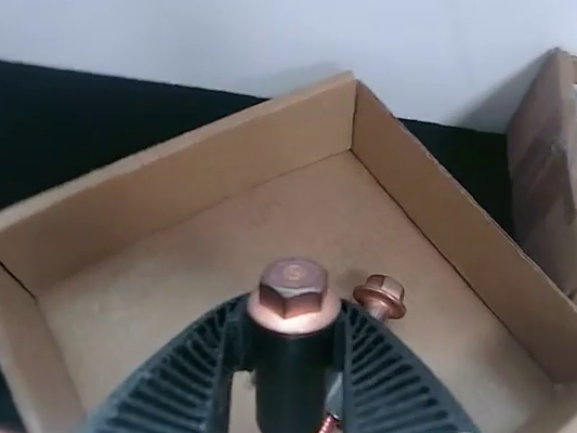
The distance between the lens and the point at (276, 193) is 0.231 m.
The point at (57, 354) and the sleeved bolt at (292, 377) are 0.115 m apart.
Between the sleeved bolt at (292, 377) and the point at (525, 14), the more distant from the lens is the point at (525, 14).
